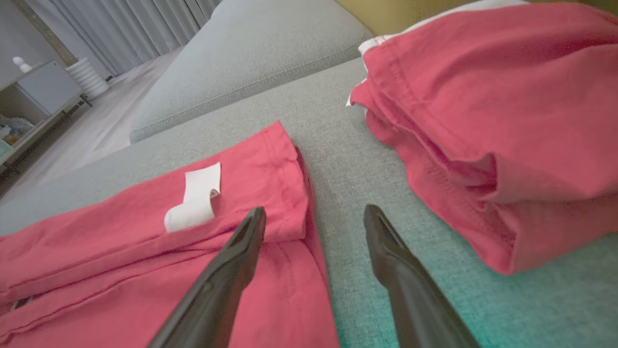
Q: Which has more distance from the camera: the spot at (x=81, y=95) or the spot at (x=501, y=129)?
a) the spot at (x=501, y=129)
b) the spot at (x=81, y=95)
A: b
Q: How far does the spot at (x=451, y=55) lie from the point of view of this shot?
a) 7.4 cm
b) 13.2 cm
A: b
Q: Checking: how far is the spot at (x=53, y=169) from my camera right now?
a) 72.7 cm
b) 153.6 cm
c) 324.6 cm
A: b
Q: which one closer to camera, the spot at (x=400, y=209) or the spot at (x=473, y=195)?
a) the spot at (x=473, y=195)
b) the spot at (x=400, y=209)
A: a
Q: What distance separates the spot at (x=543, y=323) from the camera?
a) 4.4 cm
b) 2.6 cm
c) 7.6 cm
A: c
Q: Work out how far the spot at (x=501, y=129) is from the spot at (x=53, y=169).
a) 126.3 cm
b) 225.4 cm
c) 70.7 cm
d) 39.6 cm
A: b
